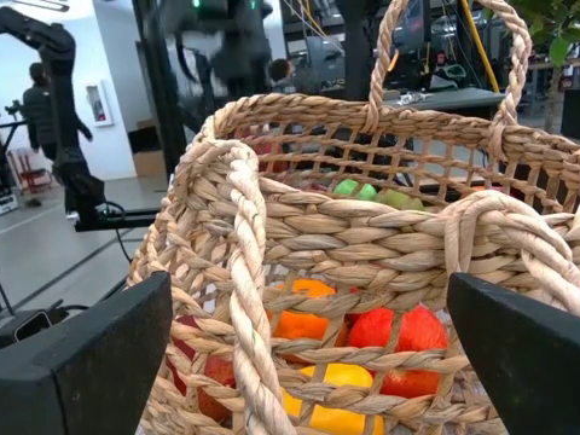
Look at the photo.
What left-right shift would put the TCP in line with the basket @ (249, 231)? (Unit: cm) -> 2.0 centimetres to the left
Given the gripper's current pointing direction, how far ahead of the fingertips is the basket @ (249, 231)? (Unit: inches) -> 0.8 inches
